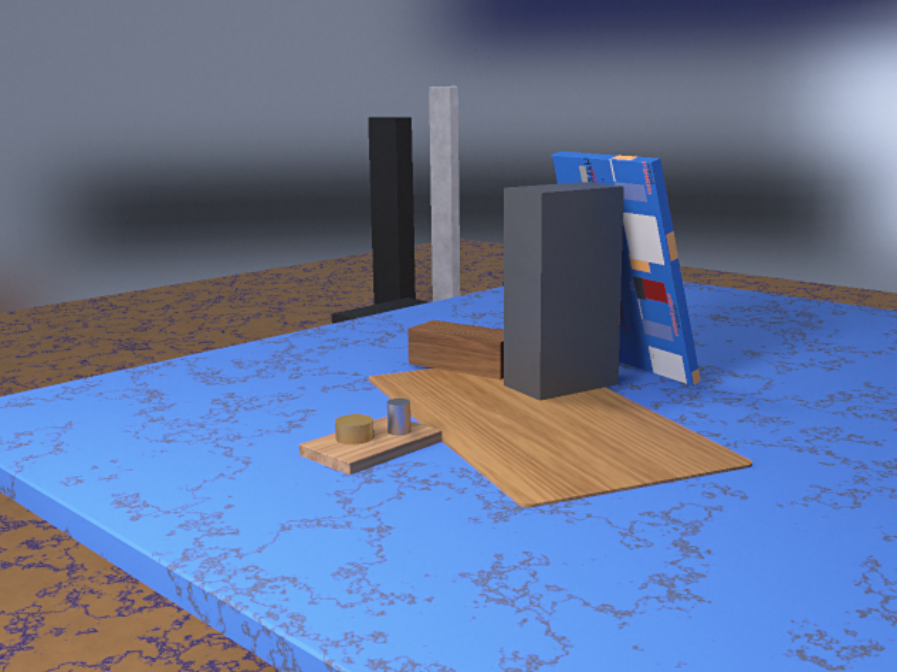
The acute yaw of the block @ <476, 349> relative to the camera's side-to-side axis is 35 deg.
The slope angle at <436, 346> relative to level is 90 deg.
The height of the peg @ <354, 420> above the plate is 1.6 cm.
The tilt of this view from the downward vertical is 76 deg.
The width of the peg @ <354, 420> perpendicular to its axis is 3.3 cm.
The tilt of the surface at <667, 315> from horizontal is 74 deg.
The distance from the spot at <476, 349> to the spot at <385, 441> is 24.0 cm.
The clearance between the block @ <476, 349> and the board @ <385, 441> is 17.2 cm.
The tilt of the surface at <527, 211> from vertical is 0 deg.
